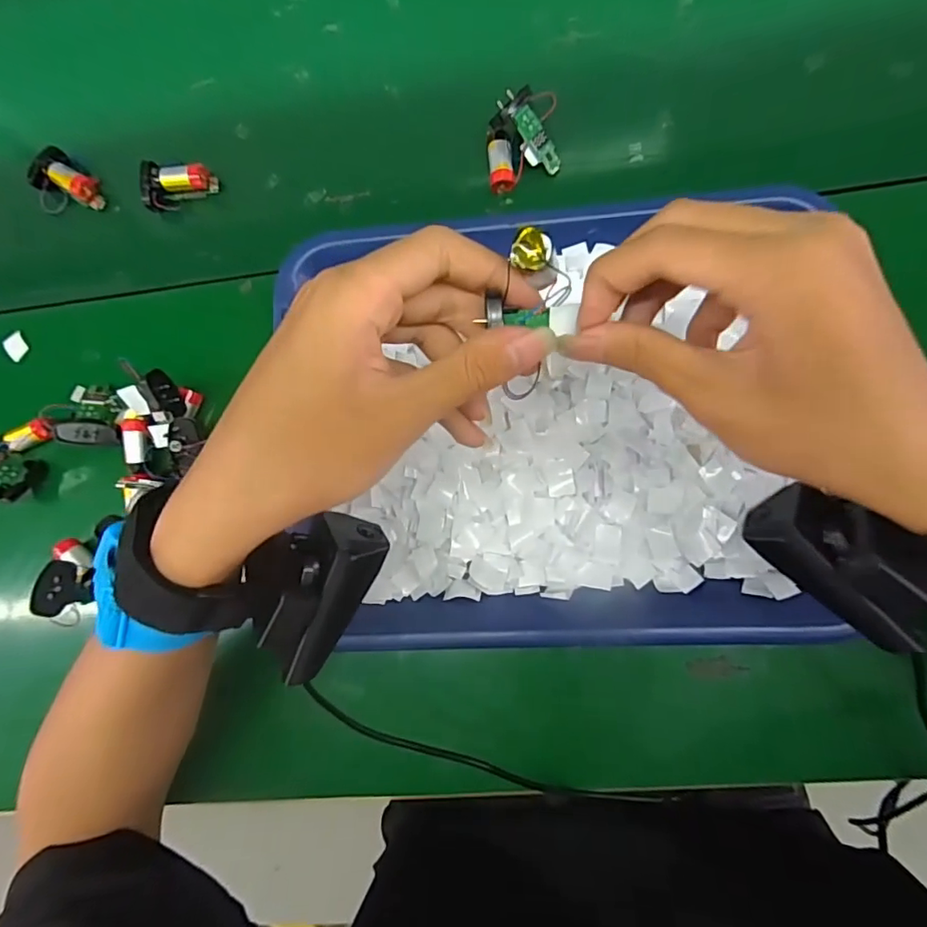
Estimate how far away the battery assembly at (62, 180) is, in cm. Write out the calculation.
Edges: (34, 156), (103, 211)
Physical size ≈ 6.5 cm
Apparent size = √((103 - 34)² + (211 - 156)²) = 88 px
Focal length ≈ 540 px
Distance = focal length · physical size / apparent size = 540 · 6.5 / 88 = 39.9 cm
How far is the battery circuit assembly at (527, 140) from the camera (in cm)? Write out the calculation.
Edges: (508, 88), (508, 193)
Physical size ≈ 6.9 cm
Apparent size = 193 - 88 = 105 px
Distance = focal length · physical size / apparent size = 540 · 6.9 / 105 = 35.5 cm
